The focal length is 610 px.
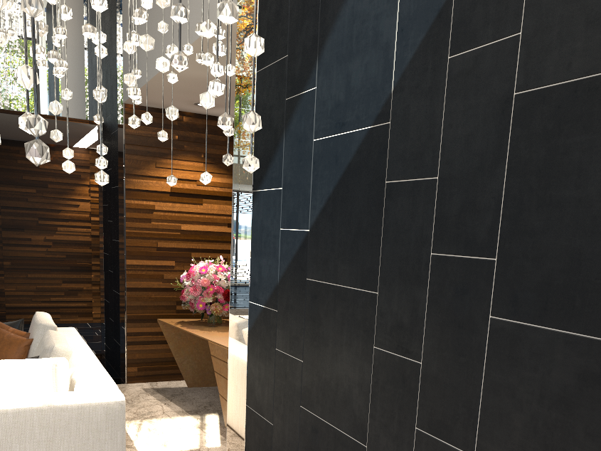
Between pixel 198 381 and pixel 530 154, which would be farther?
pixel 198 381

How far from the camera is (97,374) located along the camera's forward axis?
13.0 ft

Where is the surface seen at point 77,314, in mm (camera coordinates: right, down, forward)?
(-3697, 1472, 10213)

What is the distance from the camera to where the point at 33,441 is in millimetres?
3239

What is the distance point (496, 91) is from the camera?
1.67 metres

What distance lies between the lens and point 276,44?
300 cm

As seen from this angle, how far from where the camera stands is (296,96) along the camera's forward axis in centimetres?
277

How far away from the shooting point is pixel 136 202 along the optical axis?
6.41 meters

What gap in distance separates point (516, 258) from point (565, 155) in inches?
10.4

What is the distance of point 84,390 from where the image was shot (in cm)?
360

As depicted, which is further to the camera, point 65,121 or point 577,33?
point 65,121

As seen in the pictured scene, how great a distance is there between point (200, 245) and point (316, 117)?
169 inches

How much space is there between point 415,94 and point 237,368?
1908 mm

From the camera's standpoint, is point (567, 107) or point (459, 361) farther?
point (459, 361)

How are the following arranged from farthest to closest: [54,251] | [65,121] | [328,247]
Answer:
[54,251], [65,121], [328,247]

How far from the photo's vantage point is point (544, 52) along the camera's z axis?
1537 millimetres

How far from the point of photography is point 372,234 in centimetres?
216

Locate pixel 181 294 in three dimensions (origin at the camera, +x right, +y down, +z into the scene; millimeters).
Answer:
(-1276, 730, 6596)

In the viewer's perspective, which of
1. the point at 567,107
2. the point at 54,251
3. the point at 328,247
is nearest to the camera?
the point at 567,107

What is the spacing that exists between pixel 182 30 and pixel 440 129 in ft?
9.84

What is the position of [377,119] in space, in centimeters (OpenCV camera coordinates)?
(26, -35, 218)

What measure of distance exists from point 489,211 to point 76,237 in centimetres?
951

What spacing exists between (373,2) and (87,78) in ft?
19.6
